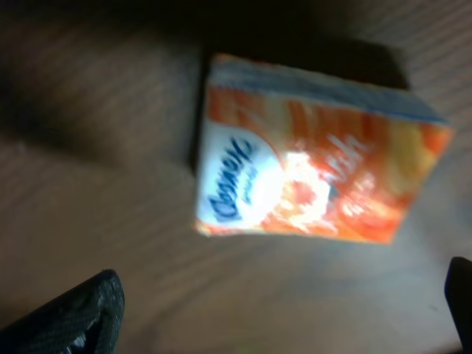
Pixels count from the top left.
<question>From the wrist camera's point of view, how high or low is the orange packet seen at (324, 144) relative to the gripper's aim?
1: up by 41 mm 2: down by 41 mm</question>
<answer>1: up by 41 mm</answer>
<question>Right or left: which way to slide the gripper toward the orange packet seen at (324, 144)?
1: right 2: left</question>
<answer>1: right</answer>
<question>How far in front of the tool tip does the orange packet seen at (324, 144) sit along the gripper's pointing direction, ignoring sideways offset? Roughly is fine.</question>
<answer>16 mm.</answer>
